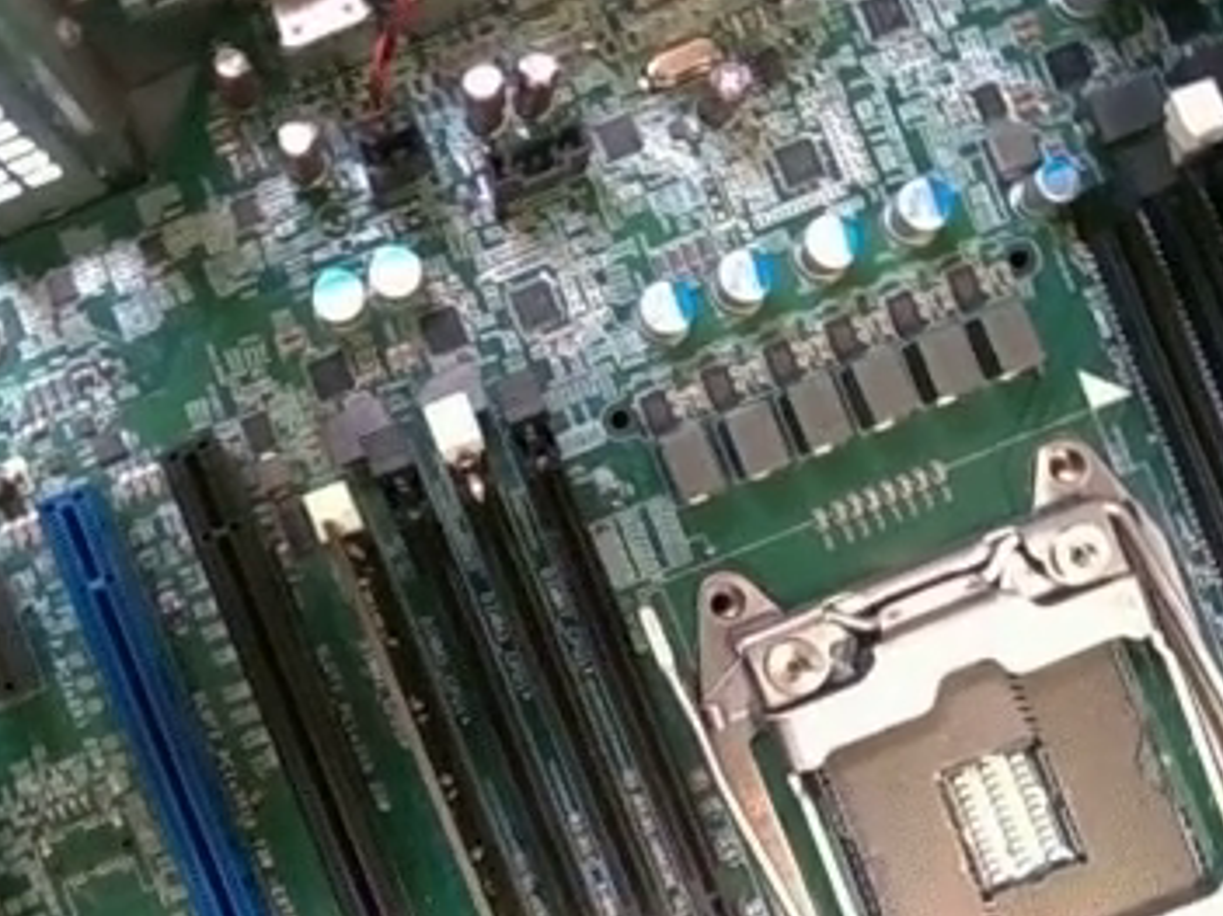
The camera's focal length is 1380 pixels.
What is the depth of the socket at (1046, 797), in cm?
20.3
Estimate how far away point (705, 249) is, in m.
0.211
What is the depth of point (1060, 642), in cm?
20.2
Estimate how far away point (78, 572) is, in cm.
20.5
